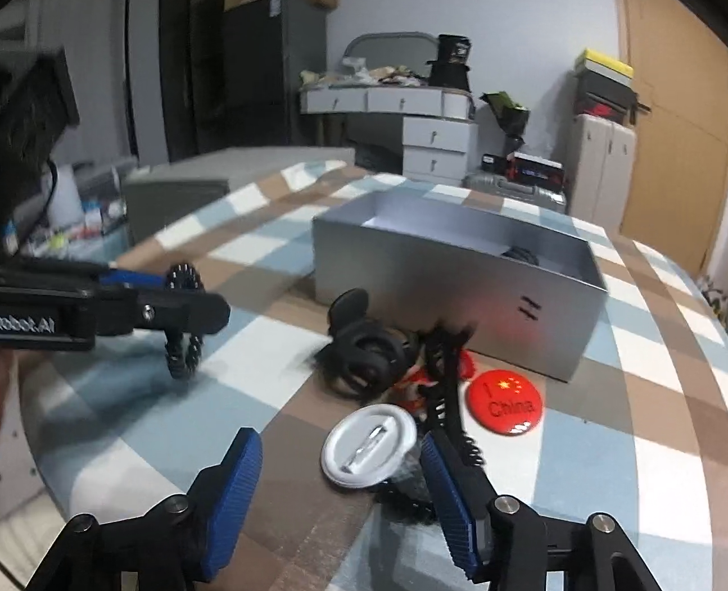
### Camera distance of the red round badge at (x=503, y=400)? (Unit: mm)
About 162 mm from the camera.

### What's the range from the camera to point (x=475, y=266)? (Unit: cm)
Estimated at 18.2 cm.

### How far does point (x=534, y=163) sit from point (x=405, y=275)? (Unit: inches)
It's about 54.8 in.

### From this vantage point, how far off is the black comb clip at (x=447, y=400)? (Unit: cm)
The camera is 13.5 cm from the black comb clip at (x=447, y=400).

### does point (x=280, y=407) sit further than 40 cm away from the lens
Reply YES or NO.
NO

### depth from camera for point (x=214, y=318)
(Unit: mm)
About 142 mm from the camera.

